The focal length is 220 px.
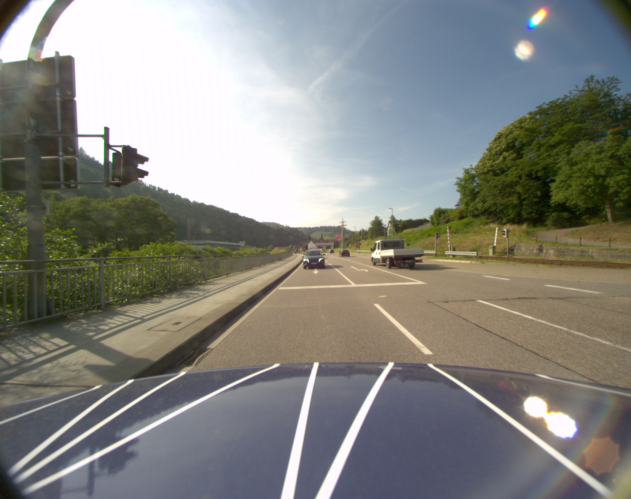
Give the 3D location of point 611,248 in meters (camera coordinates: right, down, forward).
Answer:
(24.00, -0.32, 18.07)

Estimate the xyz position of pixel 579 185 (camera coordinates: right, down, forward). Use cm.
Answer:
(2462, -619, 2074)

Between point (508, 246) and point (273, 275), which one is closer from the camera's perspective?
point (273, 275)

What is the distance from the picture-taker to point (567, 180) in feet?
72.8

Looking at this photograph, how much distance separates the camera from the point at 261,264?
20177mm

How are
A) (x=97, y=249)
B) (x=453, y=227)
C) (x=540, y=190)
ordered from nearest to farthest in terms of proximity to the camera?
(x=97, y=249) → (x=540, y=190) → (x=453, y=227)

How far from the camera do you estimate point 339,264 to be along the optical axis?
76.5 ft

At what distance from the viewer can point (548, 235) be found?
26.2 meters

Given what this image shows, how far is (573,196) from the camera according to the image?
21.1m

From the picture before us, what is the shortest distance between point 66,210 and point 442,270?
96.5 m

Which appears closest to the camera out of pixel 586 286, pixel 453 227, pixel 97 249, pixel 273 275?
pixel 97 249

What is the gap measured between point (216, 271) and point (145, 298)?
4576mm

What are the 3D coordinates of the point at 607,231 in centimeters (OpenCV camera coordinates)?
(2773, -194, 2113)

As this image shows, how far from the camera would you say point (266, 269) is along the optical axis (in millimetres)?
18521

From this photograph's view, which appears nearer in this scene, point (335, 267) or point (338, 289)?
point (338, 289)

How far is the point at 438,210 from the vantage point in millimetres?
55284

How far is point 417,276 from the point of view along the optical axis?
1231cm

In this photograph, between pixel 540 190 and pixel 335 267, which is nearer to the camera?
pixel 335 267

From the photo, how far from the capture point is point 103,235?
226 feet

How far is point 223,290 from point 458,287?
30.4 ft

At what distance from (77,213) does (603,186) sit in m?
102

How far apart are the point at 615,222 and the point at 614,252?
12.0 meters

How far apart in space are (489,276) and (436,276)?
7.57 feet
